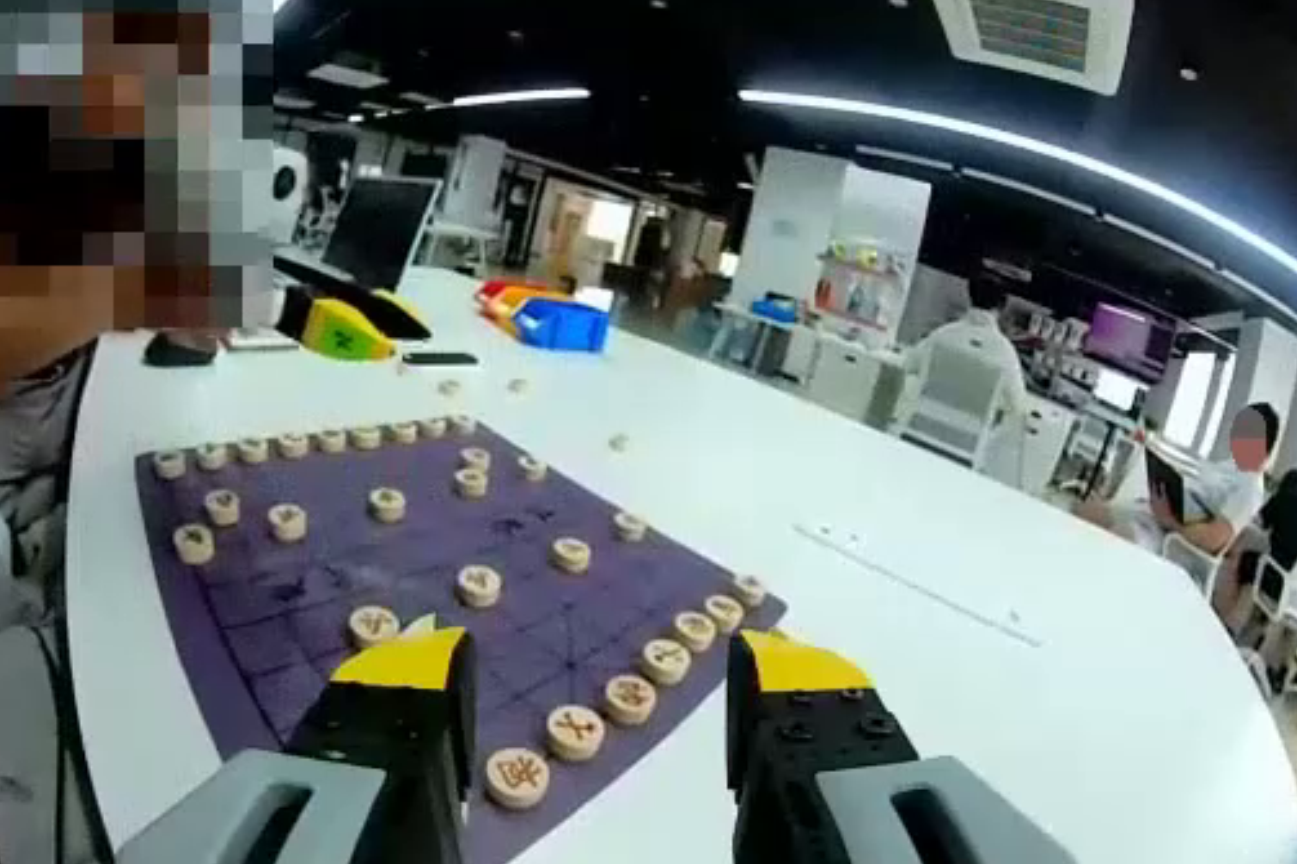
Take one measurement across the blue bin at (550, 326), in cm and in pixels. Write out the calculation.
Real size ≈ 18.2 cm
Opposite edges: (513, 322), (606, 328)
Apparent size = sqrt((606 - 513)^2 + (328 - 322)^2) = 93 px
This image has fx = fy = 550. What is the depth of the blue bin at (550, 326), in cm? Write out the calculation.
Depth = focal length * real size / apparent size = 550 * 18.2 / 93 = 107.6 cm
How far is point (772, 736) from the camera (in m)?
0.067
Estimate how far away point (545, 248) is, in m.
5.477
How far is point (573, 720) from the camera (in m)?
0.224
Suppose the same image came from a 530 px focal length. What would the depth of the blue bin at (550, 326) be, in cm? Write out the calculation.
Depth = focal length * real size / apparent size = 530 * 18.2 / 93 = 103.7 cm
